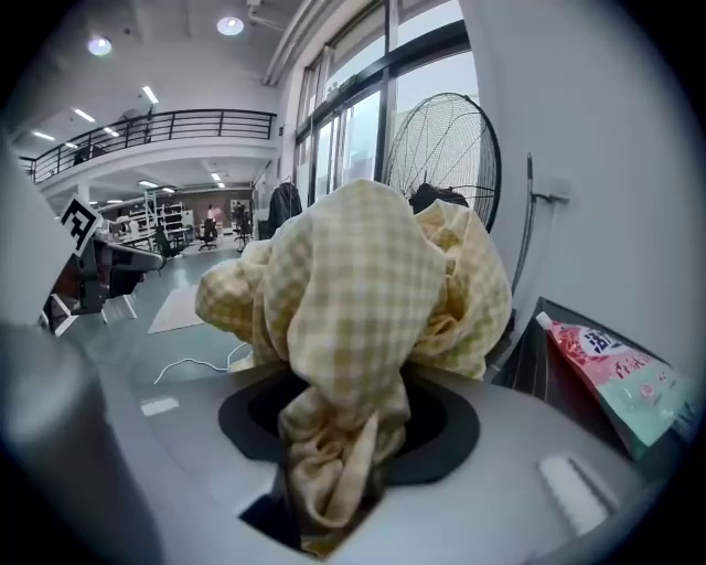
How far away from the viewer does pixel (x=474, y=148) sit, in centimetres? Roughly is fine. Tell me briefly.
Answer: The camera sees pixel (x=474, y=148) at a depth of 56 cm.
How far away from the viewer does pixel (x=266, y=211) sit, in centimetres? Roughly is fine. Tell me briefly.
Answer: The camera sees pixel (x=266, y=211) at a depth of 361 cm.
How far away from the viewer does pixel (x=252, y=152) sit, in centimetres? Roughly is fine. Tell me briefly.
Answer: The camera sees pixel (x=252, y=152) at a depth of 310 cm.
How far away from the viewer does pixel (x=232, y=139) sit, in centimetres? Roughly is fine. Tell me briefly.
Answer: The camera sees pixel (x=232, y=139) at a depth of 268 cm.
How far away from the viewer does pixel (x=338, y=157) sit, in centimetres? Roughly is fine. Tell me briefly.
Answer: The camera sees pixel (x=338, y=157) at a depth of 186 cm.
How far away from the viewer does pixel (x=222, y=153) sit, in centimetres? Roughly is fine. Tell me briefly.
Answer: The camera sees pixel (x=222, y=153) at a depth of 273 cm.
